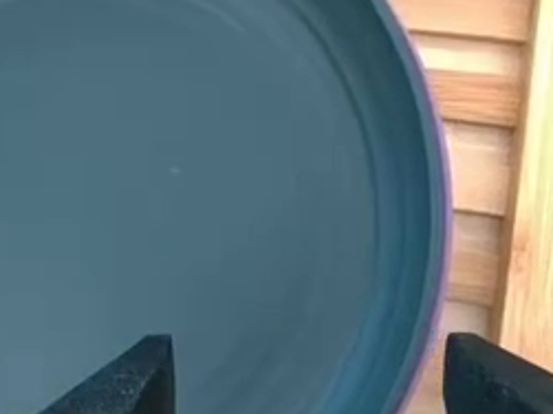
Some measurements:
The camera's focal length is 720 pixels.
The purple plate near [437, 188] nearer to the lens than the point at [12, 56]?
yes
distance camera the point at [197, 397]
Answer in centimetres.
Roughly 18.3 cm.
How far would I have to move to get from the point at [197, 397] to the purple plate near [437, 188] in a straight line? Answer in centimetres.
8.1 cm or so.
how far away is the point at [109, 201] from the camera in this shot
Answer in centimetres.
It's 19.3 cm away.
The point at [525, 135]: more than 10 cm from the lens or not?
yes
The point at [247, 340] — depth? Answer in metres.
0.184 m or so.
